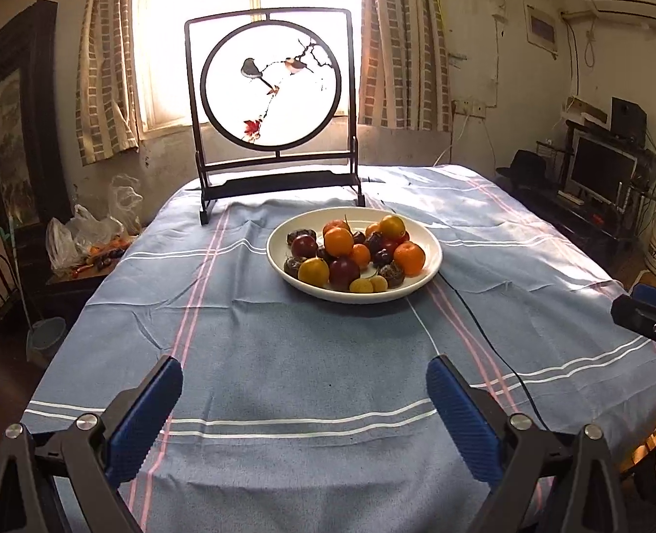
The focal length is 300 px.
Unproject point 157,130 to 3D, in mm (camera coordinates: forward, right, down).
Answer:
(1135, -780, -646)

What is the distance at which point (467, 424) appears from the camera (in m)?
0.076

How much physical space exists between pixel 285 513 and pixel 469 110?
5.358 feet

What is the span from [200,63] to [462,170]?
821 millimetres

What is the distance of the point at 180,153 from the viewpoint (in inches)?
47.59

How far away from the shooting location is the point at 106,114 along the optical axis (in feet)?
2.869

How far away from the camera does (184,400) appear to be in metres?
0.242

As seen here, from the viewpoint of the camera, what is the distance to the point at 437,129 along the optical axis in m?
1.149

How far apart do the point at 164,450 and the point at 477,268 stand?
17.72 inches

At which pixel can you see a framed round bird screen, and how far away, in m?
[276,101], 0.564 m

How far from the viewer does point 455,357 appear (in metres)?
0.289

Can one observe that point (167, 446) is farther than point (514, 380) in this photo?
No

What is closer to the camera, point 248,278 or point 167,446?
point 167,446

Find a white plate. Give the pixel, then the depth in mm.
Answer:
[430,267], 393 mm

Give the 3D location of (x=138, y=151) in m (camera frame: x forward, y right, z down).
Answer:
(1.143, -0.882, -0.559)

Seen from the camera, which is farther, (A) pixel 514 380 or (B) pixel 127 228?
(B) pixel 127 228

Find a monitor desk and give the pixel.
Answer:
(588,216)

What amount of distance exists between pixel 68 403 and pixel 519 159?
1.727 m

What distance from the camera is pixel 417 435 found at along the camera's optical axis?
21.6 centimetres

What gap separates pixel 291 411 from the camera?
0.241m
